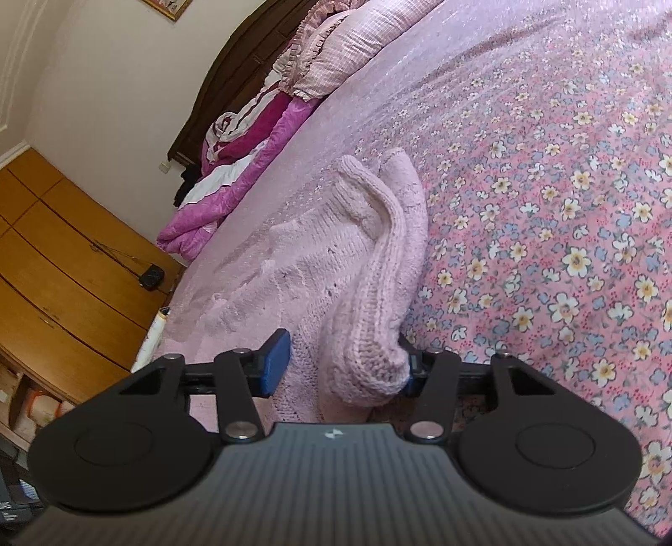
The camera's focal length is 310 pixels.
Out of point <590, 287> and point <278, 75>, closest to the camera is point <590, 287>.
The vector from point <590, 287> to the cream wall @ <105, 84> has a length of 9.1 ft.
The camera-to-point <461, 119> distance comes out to 0.7 ft.
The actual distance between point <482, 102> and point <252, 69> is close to 6.3 ft.
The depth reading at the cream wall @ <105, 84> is 5.3 ft.
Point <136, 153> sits 6.6 ft from the camera.
